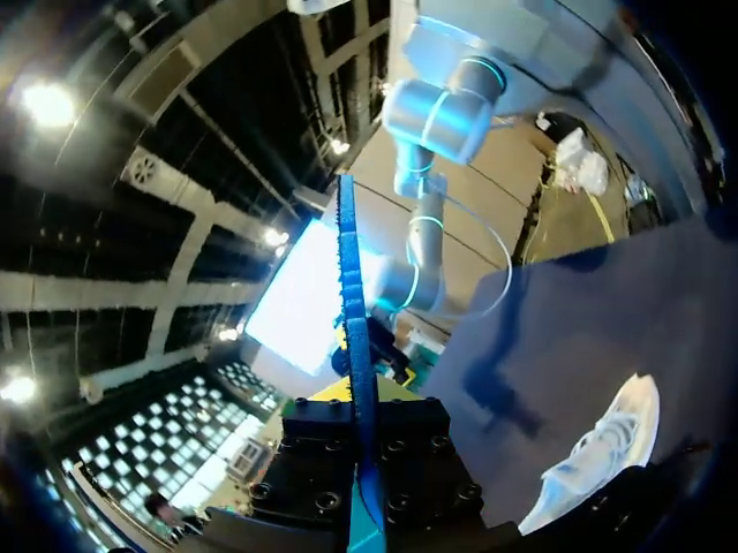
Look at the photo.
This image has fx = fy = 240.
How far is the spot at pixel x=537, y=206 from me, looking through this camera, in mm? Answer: It's 2115 mm away.
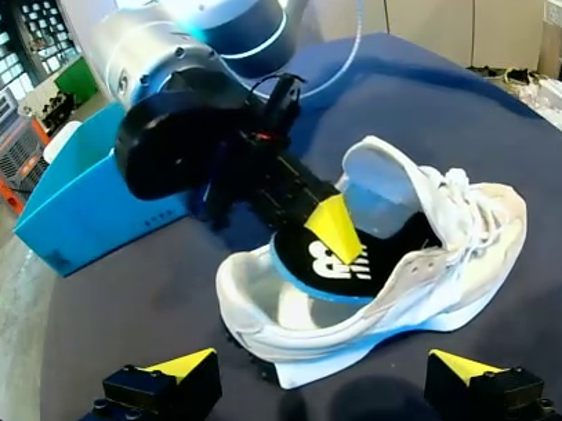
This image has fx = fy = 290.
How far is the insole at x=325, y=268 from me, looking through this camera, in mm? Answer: It's 164 mm away.
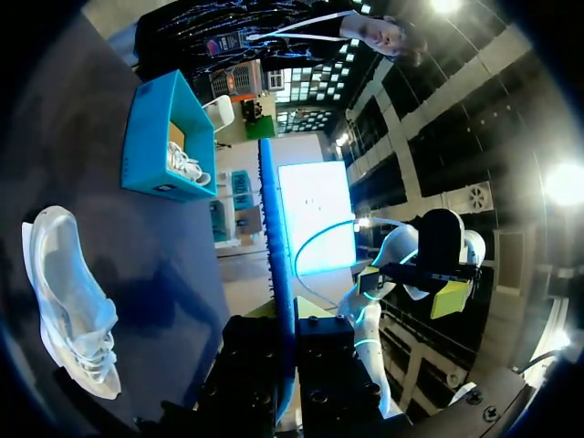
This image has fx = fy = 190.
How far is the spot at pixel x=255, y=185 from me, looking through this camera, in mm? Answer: It's 2502 mm away.
